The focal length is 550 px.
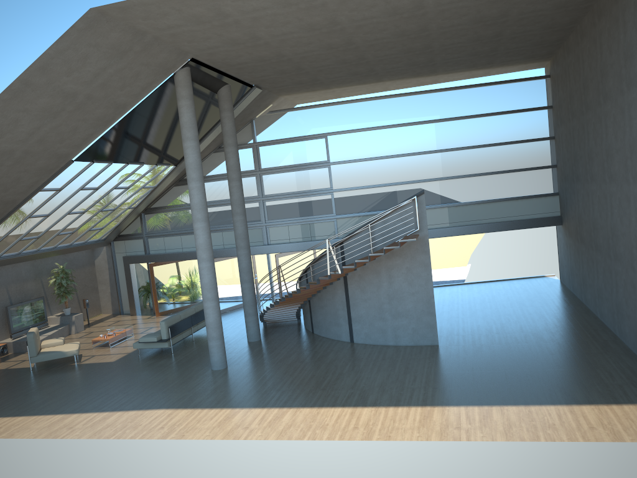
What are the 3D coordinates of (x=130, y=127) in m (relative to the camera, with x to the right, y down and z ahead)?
(-4.57, -2.71, 13.44)

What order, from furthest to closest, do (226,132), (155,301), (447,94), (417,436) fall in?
(155,301), (447,94), (226,132), (417,436)

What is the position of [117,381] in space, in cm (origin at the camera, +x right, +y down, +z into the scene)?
(-468, 331, 1284)

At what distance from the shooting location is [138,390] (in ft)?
39.3

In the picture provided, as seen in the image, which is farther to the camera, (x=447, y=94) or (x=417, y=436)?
(x=447, y=94)

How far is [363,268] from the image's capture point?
13.4 meters

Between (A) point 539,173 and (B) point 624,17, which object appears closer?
(B) point 624,17

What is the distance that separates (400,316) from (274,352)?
3.29 meters

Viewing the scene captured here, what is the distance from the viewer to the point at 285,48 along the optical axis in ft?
40.7

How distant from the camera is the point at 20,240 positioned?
15.6 metres

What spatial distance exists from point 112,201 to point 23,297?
4.51m

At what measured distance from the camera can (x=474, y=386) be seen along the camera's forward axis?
10116mm

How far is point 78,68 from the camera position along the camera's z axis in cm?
1002

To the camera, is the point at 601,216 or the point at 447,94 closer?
the point at 601,216

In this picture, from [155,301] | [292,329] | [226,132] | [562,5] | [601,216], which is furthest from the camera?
[155,301]

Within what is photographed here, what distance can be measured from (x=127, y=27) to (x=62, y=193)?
250 inches

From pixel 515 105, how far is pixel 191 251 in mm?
11957

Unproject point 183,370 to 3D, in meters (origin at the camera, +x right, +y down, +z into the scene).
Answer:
(-3.21, 3.12, 13.15)

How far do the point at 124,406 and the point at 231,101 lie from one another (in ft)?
26.4

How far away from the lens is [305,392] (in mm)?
10746

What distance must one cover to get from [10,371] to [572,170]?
16.2m

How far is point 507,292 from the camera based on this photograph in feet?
58.4

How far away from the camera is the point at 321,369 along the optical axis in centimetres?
1206
